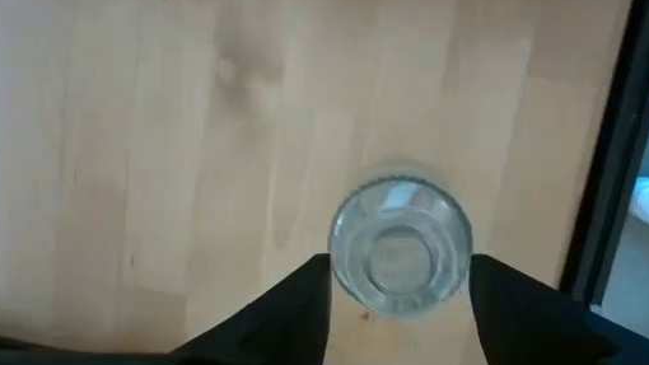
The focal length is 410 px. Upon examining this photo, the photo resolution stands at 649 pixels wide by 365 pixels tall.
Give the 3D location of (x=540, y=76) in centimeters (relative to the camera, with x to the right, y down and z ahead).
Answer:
(12.7, -6.2, 23.4)

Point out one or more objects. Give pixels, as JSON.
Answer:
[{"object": "round clear vase", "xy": [402, 246]}]

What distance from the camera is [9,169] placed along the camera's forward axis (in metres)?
0.295

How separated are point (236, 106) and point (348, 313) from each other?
151 millimetres

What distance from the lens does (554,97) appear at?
234 mm

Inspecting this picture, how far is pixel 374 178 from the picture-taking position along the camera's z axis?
25.6cm

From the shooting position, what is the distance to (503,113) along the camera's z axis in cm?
24.0

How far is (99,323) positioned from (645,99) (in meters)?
0.380

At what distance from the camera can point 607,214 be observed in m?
0.234

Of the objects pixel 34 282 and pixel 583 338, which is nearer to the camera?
pixel 583 338

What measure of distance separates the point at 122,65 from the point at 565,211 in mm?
292

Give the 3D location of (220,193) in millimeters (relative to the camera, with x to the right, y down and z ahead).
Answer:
(-66, 8, 273)

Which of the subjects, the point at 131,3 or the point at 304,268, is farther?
the point at 131,3

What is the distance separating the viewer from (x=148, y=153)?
278 millimetres

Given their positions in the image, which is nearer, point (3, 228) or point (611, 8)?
point (611, 8)

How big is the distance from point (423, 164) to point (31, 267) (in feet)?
0.910

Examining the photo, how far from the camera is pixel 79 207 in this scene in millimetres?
290

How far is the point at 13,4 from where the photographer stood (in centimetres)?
28.1
